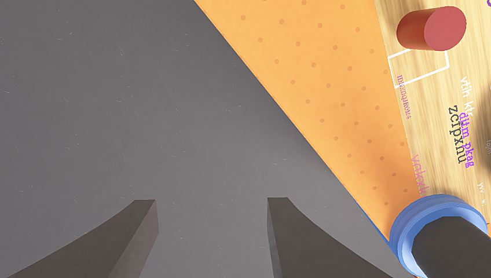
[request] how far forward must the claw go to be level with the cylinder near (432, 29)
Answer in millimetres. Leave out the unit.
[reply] 140
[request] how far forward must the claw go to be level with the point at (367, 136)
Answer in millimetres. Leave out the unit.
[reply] 184
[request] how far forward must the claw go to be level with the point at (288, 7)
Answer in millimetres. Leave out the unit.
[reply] 177
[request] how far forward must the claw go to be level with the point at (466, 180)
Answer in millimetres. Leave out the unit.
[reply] 188
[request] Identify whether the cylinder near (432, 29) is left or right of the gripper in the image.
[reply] right
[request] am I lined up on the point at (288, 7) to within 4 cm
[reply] No
